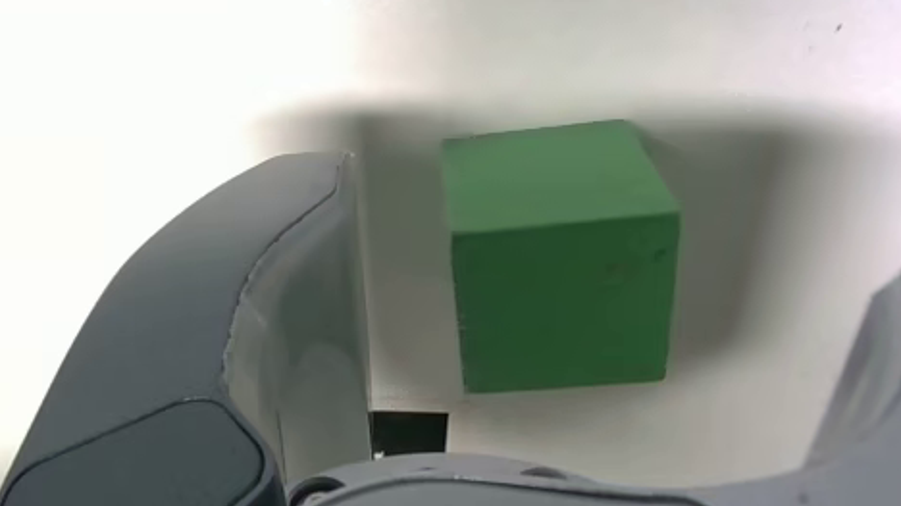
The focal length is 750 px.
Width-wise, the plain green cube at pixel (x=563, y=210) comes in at 0.04 m.
